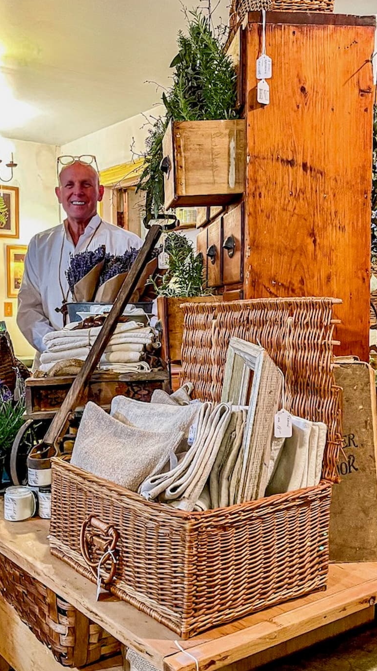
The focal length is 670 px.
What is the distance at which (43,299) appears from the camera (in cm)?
347

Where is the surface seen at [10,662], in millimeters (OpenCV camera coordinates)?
(-473, 870, 1749)

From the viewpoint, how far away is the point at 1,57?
387 centimetres

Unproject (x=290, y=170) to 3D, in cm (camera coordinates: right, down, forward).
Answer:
(22, -36, 145)

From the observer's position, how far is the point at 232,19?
162 cm

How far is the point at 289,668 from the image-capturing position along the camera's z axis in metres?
1.22

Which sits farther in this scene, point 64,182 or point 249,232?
point 64,182

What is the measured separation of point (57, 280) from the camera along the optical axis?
3408mm

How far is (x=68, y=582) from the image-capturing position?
1162 millimetres

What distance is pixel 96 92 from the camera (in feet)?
14.7

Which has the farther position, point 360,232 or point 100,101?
point 100,101

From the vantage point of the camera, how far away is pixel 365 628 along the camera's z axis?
1379 mm

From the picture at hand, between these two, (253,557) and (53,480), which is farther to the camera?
(53,480)

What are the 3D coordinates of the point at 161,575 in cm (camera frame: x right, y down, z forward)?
(-4, 36, 100)

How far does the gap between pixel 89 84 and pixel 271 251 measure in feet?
10.8

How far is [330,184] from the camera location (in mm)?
1472

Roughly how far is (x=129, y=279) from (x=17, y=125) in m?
4.00

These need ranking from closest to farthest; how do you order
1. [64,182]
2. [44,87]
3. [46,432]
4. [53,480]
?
[53,480] < [46,432] < [64,182] < [44,87]

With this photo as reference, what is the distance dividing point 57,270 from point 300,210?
7.10ft

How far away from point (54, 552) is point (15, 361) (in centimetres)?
94

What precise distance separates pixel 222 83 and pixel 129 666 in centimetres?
123

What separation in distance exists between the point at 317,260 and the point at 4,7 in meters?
2.49

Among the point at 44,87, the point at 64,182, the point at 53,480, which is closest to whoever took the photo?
the point at 53,480
